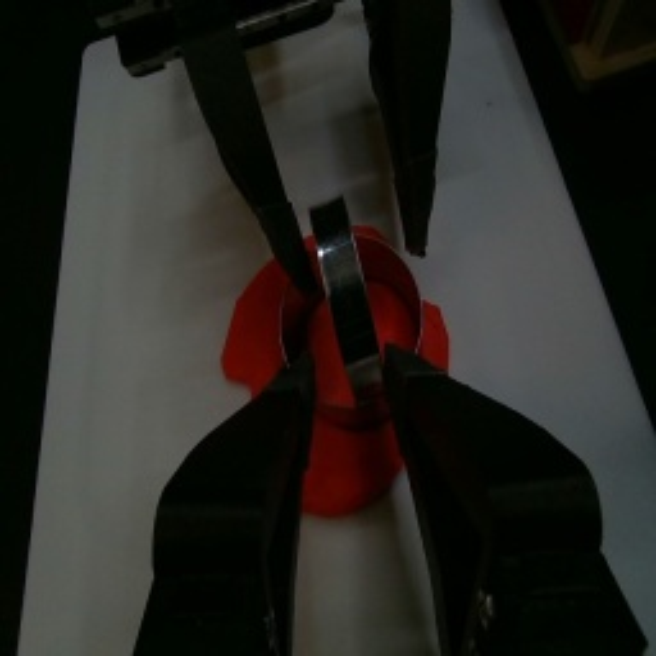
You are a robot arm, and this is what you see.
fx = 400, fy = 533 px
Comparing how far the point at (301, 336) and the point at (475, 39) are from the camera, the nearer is the point at (301, 336).
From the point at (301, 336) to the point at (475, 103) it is 14.0 cm.
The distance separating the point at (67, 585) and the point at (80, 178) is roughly 17.9 cm.
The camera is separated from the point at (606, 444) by 16.0 cm.
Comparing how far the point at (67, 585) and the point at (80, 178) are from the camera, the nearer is the point at (67, 585).
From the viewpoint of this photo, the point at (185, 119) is 25.2 cm away.
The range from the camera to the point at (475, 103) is 22.1 cm.
